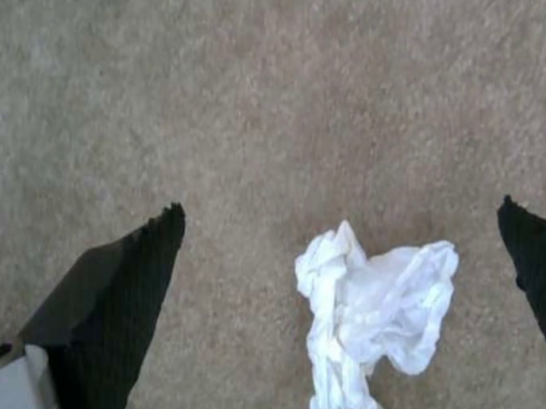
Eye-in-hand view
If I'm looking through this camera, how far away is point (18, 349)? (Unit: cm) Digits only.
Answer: 7.3
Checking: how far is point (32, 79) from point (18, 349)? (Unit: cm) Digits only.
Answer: 25.1
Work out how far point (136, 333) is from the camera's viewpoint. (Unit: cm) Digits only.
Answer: 9.5
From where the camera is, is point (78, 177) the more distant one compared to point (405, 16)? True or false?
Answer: True
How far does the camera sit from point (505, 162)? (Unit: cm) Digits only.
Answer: 20.9
